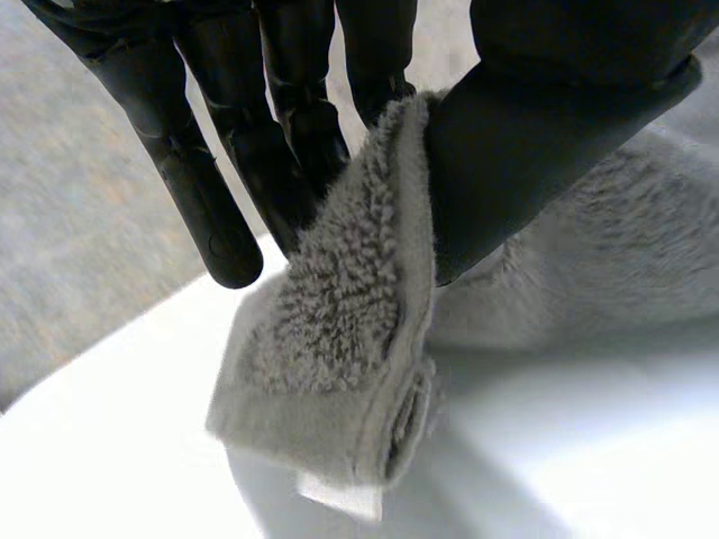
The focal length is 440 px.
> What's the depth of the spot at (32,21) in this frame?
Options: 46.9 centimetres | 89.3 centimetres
46.9 centimetres
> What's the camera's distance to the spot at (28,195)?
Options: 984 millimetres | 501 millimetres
501 millimetres
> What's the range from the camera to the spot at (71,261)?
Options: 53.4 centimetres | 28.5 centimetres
53.4 centimetres
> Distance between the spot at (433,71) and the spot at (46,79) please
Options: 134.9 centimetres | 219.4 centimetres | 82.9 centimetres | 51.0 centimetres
51.0 centimetres
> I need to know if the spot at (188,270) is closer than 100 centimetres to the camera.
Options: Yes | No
Yes
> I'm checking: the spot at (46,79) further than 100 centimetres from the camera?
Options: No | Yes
No
